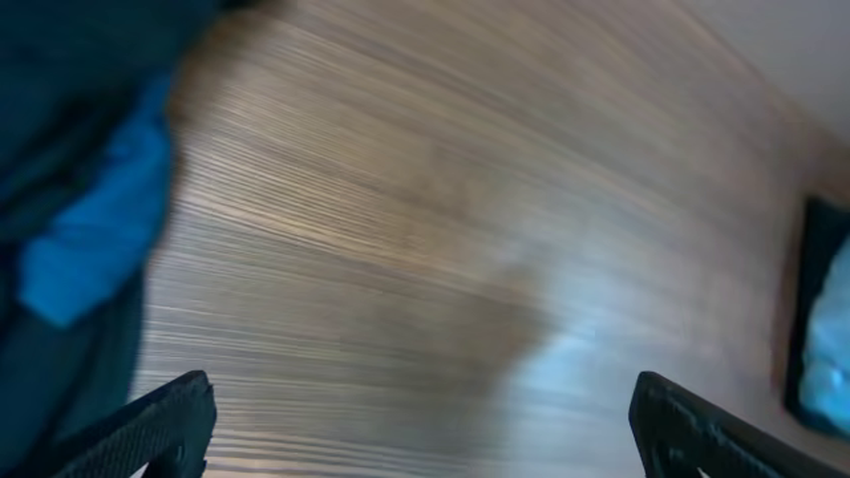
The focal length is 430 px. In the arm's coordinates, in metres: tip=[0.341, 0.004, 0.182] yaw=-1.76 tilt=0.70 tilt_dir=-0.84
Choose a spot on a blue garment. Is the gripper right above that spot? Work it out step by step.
Blue garment: pixel (81, 259)
Where the gripper would land: (280, 314)
Offset right in the picture ~ -0.097 m
Offset up in the picture ~ 0.031 m
Picture right, in the arm's axes = (cos(yaw), sin(yaw)) = (cos(-1.76), sin(-1.76)) = (-0.188, -0.982)
Picture up, in the arm's axes = (-sin(yaw), cos(yaw)) = (0.982, -0.188)
Move = offset right * picture right + offset up * picture up = -0.097 * (-0.188, -0.982) + 0.031 * (0.982, -0.188) = (0.049, 0.089) m
Goal = tip + move = (0.341, 0.004) + (0.049, 0.089) = (0.390, 0.093) m
Distance to move = sqrt(0.049**2 + 0.089**2) = 0.102 m
Lined up (within 0.02 m)? 0.102 >= 0.02, so no
